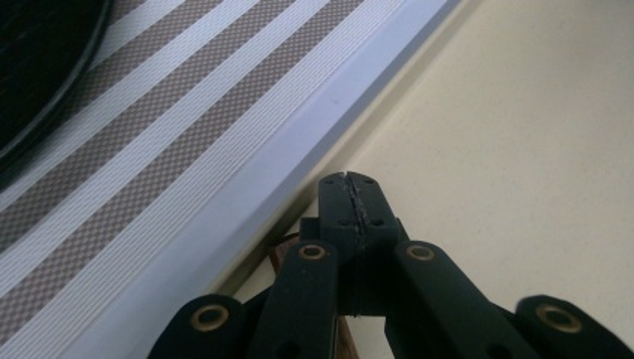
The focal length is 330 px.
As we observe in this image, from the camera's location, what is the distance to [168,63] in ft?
0.435

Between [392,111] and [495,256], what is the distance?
70 millimetres

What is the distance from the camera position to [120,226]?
0.366 feet

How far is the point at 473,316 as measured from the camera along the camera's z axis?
0.052 meters

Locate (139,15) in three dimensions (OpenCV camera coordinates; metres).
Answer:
(-0.076, -0.070, 0.137)

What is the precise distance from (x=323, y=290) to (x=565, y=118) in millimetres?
153

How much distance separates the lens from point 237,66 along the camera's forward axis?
137mm

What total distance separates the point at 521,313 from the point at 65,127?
0.491 feet

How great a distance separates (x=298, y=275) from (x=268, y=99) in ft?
0.295

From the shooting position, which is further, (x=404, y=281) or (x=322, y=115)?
(x=322, y=115)

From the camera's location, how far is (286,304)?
0.181 ft

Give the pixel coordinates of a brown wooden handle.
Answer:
(275,262)

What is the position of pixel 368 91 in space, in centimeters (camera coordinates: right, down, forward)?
(2.2, -3.8, 14.1)

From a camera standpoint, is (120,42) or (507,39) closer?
(120,42)

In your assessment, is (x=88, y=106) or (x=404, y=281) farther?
(x=88, y=106)

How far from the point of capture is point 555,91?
0.500ft

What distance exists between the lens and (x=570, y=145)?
0.475 ft

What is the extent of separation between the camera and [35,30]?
114 millimetres
